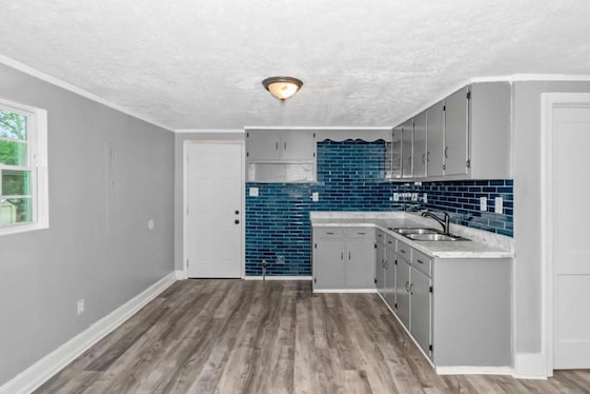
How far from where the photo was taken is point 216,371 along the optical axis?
9.27ft

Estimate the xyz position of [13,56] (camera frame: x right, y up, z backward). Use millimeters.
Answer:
(-1798, 895, -2388)

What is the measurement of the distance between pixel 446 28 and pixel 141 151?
12.0 feet

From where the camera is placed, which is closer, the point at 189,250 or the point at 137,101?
the point at 137,101

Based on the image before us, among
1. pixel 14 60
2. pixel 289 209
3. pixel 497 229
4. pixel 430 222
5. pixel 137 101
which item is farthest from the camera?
pixel 289 209

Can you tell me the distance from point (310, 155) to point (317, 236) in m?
1.21

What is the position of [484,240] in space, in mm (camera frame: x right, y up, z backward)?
(1653, -382, -3138)

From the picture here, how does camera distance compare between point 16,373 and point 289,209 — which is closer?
point 16,373

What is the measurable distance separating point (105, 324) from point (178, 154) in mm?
2746

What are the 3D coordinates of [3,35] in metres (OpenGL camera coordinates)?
(-1.61, 0.89, -2.07)

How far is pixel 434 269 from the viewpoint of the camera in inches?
110

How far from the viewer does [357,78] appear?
2.83 m

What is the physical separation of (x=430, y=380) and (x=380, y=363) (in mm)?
409

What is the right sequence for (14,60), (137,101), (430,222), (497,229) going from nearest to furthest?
(14,60)
(497,229)
(137,101)
(430,222)

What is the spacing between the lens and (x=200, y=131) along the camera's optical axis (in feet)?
18.2

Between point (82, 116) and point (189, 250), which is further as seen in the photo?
point (189, 250)

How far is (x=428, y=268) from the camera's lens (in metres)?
2.91

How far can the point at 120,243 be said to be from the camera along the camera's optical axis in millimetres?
3962

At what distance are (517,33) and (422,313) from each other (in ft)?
7.08

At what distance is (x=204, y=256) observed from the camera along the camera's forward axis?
5642 millimetres

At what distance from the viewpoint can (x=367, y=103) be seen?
3699 mm

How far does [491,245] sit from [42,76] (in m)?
3.74

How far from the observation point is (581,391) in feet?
8.18
